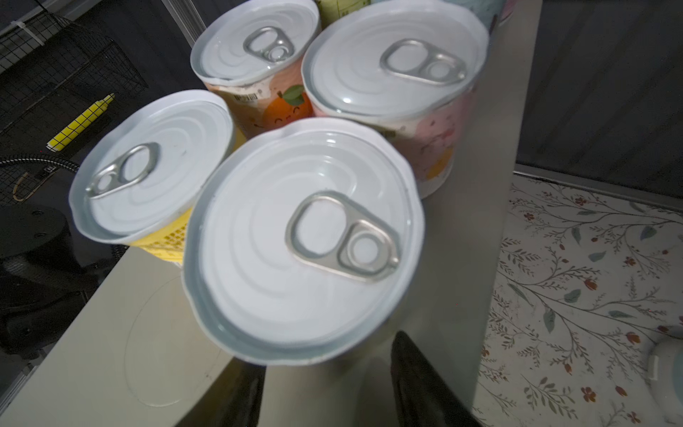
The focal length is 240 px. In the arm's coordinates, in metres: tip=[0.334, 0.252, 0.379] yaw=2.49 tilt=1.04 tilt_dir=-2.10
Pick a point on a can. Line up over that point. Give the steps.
Can: at (247, 52)
Where the gripper would land: (326, 344)
Offset right in the picture ≈ -0.031 m
Offset up in the picture ≈ 0.125 m
Picture right, in the arm's axes = (cos(yaw), sin(yaw)) = (cos(2.49), sin(2.49)) = (-0.795, 0.606)
Picture up, in the arm's axes = (-sin(yaw), cos(yaw)) = (-0.606, -0.795)
Move = offset right × picture right + offset up × picture up = -0.031 × (-0.795, 0.606) + 0.125 × (-0.606, -0.795) = (-0.051, -0.118) m
Goal = tip + move = (0.334, 0.252) + (-0.051, -0.118) = (0.283, 0.134) m
Length of the move = √((-0.051)² + (-0.118)²) = 0.129 m
Lined up before the move (within 0.02 m)? 0.129 ≥ 0.02, so no
